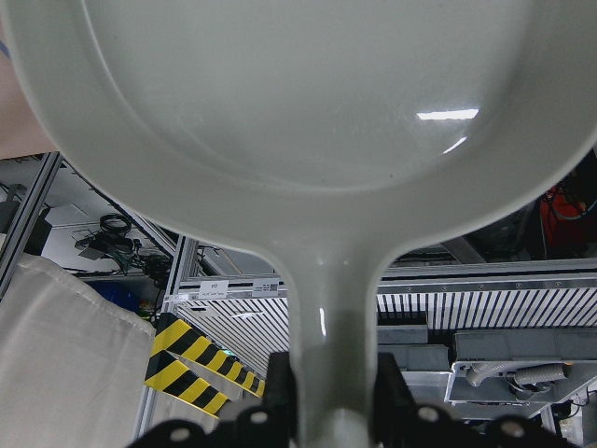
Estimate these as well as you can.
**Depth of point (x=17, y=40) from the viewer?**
Close to 14.7cm.

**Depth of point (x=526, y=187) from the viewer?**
Close to 15.1cm.

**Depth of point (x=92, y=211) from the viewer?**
Close to 211.6cm.

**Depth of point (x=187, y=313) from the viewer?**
Close to 121.7cm.

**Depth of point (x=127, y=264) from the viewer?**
Close to 252.5cm.

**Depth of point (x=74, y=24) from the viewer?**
Close to 17.6cm.

